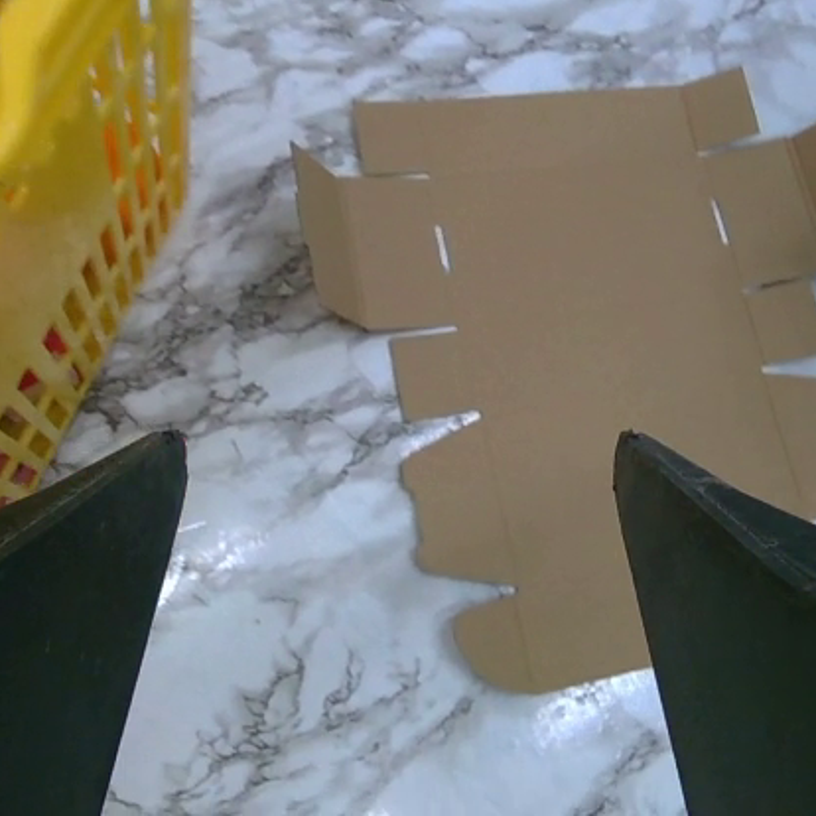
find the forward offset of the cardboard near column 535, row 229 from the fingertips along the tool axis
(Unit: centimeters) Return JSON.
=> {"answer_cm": 26.0}
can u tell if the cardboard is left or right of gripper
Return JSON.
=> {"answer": "right"}
